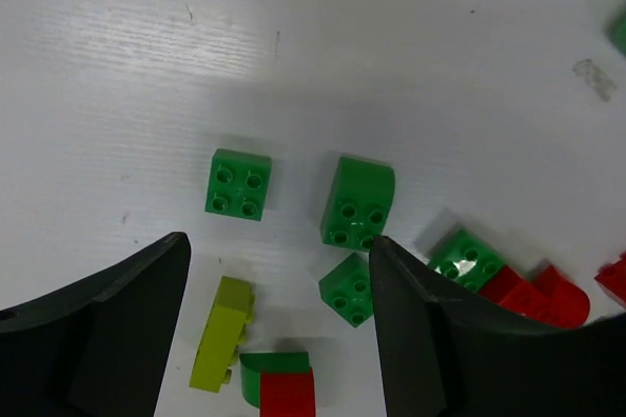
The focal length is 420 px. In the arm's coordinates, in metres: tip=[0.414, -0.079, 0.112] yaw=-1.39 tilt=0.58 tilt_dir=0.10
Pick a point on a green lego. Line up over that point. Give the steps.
Green lego: pixel (238, 175)
Where the gripper would land: (270, 185)
Offset right in the image: about -0.017 m
Offset up in the image: about 0.005 m
Image right, in the arm's axes = (cos(yaw), sin(yaw)) = (cos(-1.39), sin(-1.39)) = (0.180, -0.984)
Image up, in the arm's axes = (-sin(yaw), cos(yaw)) = (0.984, 0.180)
Move = offset right * image right + offset up * image up = -0.017 * (0.180, -0.984) + 0.005 * (0.984, 0.180) = (0.002, 0.018) m
New position = tip + move = (0.414, -0.079) + (0.002, 0.018) = (0.416, -0.061) m
Distance to move = sqrt(0.002^2 + 0.018^2) = 0.018 m
Already lined up (within 0.02 m)? 0.018 < 0.02, so yes
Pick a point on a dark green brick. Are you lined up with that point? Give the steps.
Dark green brick: pixel (463, 259)
Where the gripper would land: (270, 185)
Offset right in the image: about 0.112 m
Offset up in the image: about -0.046 m
Image right, in the arm's axes = (cos(yaw), sin(yaw)) = (cos(-1.39), sin(-1.39)) = (0.180, -0.984)
Image up, in the arm's axes = (-sin(yaw), cos(yaw)) = (0.984, 0.180)
Move = offset right * image right + offset up * image up = 0.112 * (0.180, -0.984) + (-0.046) * (0.984, 0.180) = (-0.025, -0.118) m
New position = tip + move = (0.414, -0.079) + (-0.025, -0.118) = (0.389, -0.197) m
Distance to move = sqrt((-0.025)^2 + (-0.118)^2) = 0.121 m
Lined up (within 0.02 m)? 0.121 >= 0.02, so no
